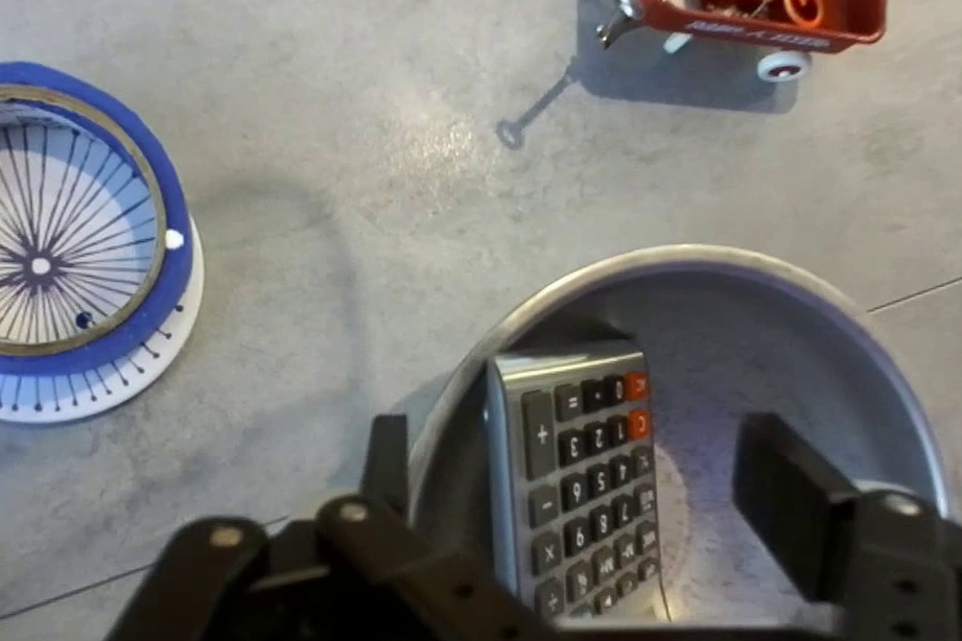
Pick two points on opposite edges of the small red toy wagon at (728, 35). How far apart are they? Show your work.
Actual size ≈ 11.2 cm
Opposite edges: (599, 35), (882, 35)
Size in pixels = 882 - 599 = 283 px
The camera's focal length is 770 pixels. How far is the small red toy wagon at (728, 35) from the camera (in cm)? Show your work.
Depth = focal length * actual size / size in pixels = 770 * 11.2 / 283 = 30.5 cm
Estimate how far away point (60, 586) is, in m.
0.27
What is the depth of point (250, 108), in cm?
28.7
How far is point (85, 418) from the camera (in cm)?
26.8
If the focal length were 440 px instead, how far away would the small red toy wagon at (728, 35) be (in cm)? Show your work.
Depth = focal length * actual size / size in pixels = 440 * 11.2 / 283 = 17.4 cm
